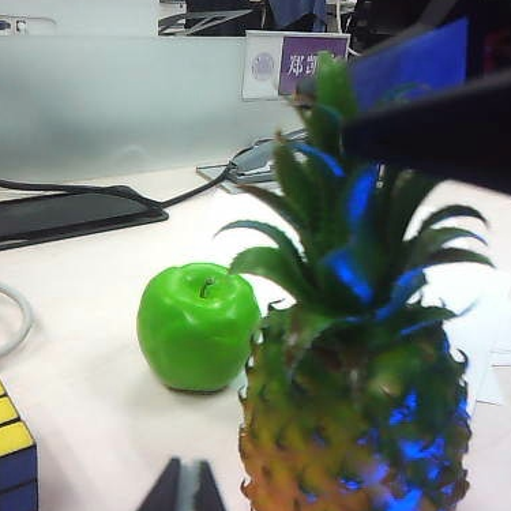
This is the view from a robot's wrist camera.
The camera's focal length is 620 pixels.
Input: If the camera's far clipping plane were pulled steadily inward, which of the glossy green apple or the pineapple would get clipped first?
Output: the glossy green apple
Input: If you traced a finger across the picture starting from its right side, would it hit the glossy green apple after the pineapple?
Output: yes
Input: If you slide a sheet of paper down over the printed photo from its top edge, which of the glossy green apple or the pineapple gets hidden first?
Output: the glossy green apple
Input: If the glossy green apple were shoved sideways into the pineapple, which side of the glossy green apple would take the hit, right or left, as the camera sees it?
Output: right
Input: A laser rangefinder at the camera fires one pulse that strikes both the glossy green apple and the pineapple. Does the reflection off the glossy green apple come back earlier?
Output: no
